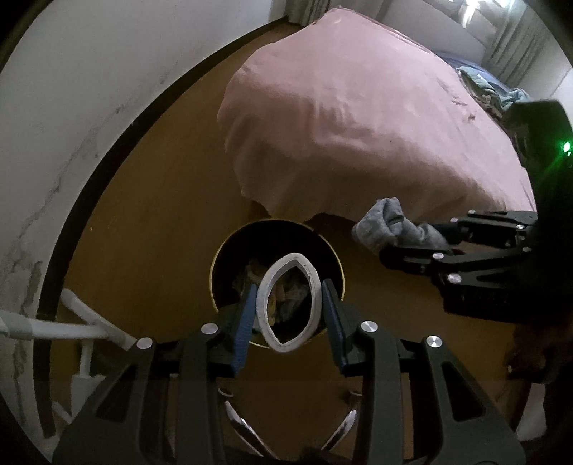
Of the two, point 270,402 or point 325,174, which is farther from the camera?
point 270,402

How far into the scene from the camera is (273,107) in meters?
0.352

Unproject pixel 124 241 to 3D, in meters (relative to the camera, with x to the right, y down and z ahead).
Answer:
(-0.551, 0.031, 0.598)

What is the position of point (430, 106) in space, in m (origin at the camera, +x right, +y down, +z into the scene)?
(0.444, -0.390, 0.489)

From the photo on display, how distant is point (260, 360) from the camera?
21.16 inches

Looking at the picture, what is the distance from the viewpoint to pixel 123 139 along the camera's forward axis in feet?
2.197

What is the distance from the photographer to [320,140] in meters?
0.352

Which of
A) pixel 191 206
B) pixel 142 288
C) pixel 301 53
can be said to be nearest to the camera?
pixel 301 53

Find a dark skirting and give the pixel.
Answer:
(99, 184)

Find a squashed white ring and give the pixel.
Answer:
(264, 286)

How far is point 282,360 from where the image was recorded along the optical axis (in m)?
0.547

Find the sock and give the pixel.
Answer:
(387, 225)

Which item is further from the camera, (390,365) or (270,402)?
(270,402)

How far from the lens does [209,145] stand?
0.786m

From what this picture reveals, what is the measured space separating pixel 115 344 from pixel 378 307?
32.88 inches

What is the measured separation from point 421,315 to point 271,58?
2.838ft

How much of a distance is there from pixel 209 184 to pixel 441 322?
0.977m

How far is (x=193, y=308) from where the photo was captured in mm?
561

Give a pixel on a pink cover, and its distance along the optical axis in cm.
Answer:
[358, 118], 35.9 cm

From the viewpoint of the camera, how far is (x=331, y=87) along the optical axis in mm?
379

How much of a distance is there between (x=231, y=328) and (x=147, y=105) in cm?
107.5
